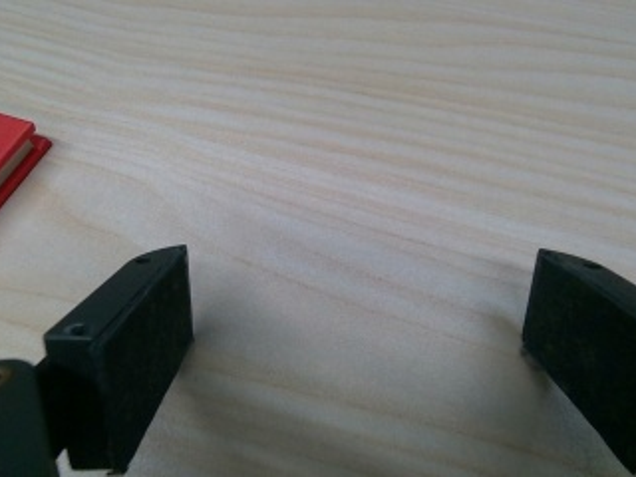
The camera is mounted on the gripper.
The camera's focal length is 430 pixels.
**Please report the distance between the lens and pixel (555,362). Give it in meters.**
0.08

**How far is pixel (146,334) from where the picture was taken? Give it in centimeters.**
7

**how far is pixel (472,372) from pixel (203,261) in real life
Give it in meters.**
0.07

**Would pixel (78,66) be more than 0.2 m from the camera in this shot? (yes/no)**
No

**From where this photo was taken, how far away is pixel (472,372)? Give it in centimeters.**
10

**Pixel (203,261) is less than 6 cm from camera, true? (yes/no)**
No

